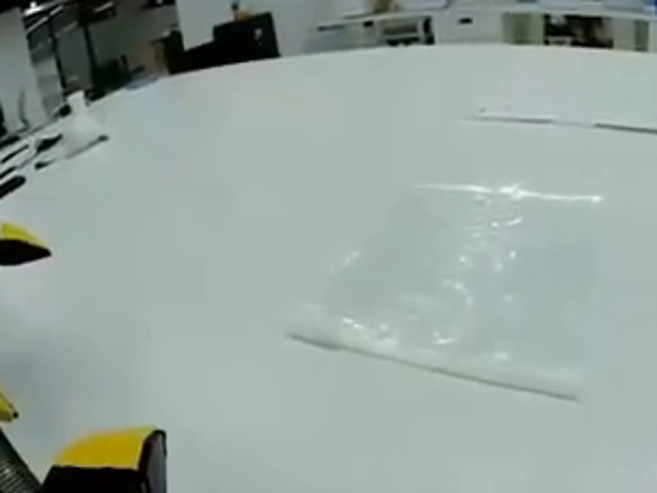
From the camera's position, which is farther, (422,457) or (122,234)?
(122,234)

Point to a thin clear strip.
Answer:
[580,120]

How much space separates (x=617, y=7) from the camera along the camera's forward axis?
184.2cm

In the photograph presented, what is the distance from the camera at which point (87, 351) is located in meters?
0.297

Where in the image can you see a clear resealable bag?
[461, 286]

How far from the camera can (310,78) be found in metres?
0.971

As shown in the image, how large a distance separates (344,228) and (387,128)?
251 mm

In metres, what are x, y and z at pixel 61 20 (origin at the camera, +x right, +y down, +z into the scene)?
(-3.594, -2.756, 4.640)

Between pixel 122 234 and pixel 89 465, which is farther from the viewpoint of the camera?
pixel 122 234

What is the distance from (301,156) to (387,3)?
7.534 ft

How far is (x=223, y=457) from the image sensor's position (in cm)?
20.7

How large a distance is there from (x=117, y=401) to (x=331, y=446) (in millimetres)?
141

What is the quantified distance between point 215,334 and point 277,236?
0.386ft

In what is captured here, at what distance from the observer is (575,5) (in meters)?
1.815

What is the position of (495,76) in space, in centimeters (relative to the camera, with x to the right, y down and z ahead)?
(29.4, -30.6, 73.8)

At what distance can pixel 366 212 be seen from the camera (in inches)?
15.36

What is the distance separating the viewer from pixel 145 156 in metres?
0.691

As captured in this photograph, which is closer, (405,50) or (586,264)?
(586,264)

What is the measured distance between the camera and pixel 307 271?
331 mm
